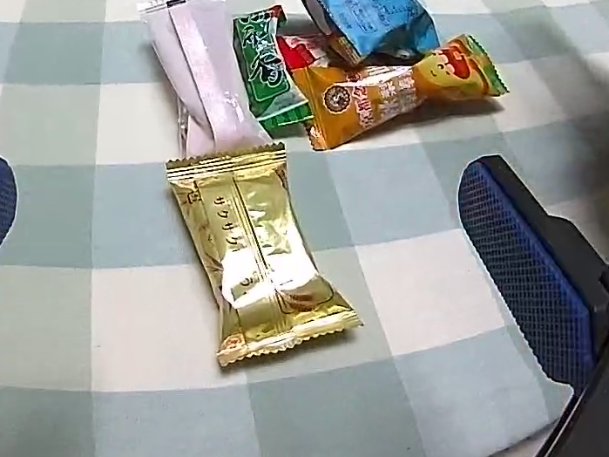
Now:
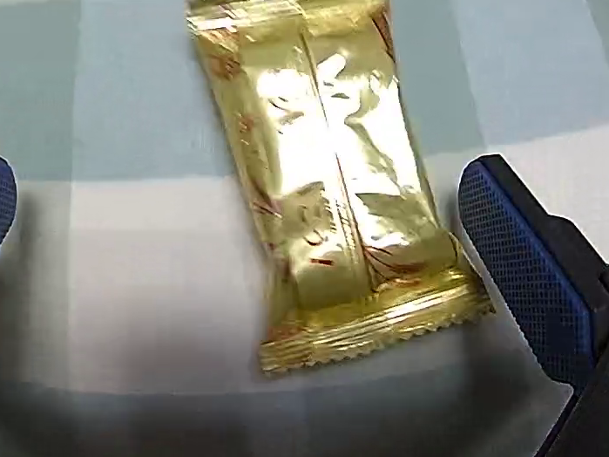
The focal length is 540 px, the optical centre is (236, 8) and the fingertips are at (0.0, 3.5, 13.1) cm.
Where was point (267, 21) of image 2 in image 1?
[213, 174]
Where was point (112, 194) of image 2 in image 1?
[118, 274]
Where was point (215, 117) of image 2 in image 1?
[184, 232]
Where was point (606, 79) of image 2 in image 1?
[442, 204]
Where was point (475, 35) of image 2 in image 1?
[345, 183]
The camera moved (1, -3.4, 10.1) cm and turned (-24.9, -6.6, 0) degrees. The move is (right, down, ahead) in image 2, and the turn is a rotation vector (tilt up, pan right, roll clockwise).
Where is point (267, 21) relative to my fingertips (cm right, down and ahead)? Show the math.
Same point in image 1: (213, 174)
Lens distortion: too large to triangulate
Depth by eye: about 13.8 cm
Right of the camera = (x - centre x) * depth / focal length = (267 - 236) * 13.8 / 540 = 0.8 cm
Down from the camera = (y - centre y) * depth / focal length = (21 - 8) * 13.8 / 540 = 0.3 cm
Offset = (right, down, depth) - fingertips = (0.8, 0.3, 13.8) - (0.0, 3.5, 13.1) = (0.8, -3.2, 0.7) cm
Would closing now pinch that exact spot? no
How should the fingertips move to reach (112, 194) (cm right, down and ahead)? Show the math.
Same point in image 1: (118, 274)
Lens distortion: too large to triangulate
Depth by eye: about 13.6 cm
Right of the camera: about -3.3 cm
Down from the camera: about 5.0 cm
Offset = (right, down, depth) - fingertips = (-3.3, 5.0, 13.6) - (0.0, 3.5, 13.1) = (-3.3, 1.5, 0.5) cm
Would closing now pinch that exact spot? maybe
